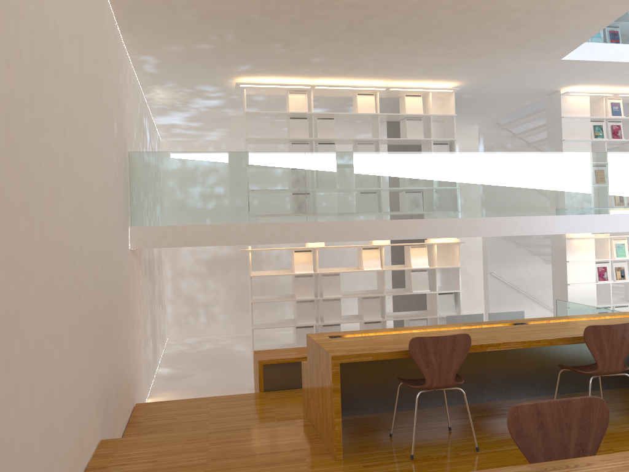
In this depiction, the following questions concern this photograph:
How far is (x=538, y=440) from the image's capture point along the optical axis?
185 centimetres

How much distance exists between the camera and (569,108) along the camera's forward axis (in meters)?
7.82

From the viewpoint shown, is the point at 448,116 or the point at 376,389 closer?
the point at 376,389

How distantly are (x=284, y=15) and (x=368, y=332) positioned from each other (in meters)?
3.04

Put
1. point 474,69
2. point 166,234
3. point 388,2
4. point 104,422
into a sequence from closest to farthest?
point 104,422
point 388,2
point 166,234
point 474,69

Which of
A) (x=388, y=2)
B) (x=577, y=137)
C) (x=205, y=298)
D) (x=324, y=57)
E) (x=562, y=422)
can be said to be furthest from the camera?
(x=205, y=298)

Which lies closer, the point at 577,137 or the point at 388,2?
the point at 388,2

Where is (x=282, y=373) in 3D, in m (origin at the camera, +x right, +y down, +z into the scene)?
(-0.34, 1.46, 5.78)

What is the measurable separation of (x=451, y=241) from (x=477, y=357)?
3.48 m

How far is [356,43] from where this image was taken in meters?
5.72

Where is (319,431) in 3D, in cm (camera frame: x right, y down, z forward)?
(3, 127, 354)

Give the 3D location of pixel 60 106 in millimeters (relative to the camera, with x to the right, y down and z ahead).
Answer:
(-1326, -678, 2844)

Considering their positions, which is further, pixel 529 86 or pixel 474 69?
pixel 529 86

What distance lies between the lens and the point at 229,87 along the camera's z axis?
23.5 ft

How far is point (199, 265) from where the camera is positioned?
10788 millimetres

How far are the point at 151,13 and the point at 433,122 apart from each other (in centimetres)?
426

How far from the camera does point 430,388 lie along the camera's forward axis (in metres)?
3.20

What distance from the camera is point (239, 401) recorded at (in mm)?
5410

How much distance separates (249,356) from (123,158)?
14.9 feet

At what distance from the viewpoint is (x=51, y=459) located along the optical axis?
2.47 meters

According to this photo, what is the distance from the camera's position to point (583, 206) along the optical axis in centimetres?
660

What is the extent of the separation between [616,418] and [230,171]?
4.05m

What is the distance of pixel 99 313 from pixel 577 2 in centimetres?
496
